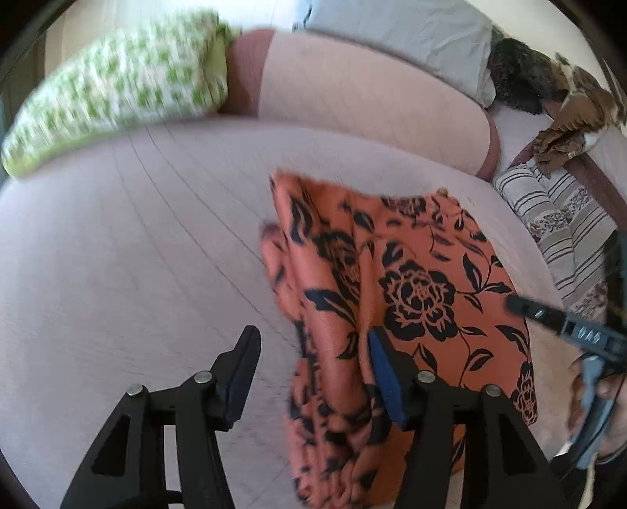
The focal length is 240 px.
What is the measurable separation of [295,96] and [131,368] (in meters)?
0.473

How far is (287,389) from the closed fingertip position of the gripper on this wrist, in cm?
4.3

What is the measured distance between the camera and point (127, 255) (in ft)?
0.508

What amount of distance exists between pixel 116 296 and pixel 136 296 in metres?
0.018

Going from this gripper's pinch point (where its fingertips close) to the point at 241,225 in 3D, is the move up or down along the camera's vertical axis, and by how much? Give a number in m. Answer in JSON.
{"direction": "up", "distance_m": 0.073}

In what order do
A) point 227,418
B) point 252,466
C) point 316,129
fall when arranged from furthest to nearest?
point 316,129, point 252,466, point 227,418

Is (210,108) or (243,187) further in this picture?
(210,108)

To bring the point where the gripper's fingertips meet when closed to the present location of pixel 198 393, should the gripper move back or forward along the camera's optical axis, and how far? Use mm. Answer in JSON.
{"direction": "back", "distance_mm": 66}

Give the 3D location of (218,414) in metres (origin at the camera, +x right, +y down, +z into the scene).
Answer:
(-0.029, 0.046, 0.061)

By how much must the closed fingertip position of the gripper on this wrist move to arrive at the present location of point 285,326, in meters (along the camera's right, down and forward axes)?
(-0.018, 0.005, 0.029)

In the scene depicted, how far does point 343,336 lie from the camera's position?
0.350 ft

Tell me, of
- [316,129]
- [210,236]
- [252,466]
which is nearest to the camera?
[252,466]

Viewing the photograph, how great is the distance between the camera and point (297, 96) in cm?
36.9

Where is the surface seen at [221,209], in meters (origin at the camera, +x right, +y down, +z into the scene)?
(-0.084, -0.055, 0.209)

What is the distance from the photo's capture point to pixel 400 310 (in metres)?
0.131

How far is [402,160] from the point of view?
0.400m

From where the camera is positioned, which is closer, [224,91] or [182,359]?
[182,359]

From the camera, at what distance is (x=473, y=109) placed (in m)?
0.440

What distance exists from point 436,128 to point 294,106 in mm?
328

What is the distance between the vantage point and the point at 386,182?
322mm

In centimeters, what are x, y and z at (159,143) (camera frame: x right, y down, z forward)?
(-21.7, -17.8, 25.7)

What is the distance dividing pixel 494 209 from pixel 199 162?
0.581m

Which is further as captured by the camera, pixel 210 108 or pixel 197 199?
pixel 210 108

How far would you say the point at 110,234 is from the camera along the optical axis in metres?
0.160

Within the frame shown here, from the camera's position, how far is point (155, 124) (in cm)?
28.5

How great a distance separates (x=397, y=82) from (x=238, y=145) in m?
0.379

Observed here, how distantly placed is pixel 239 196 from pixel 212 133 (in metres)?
0.166
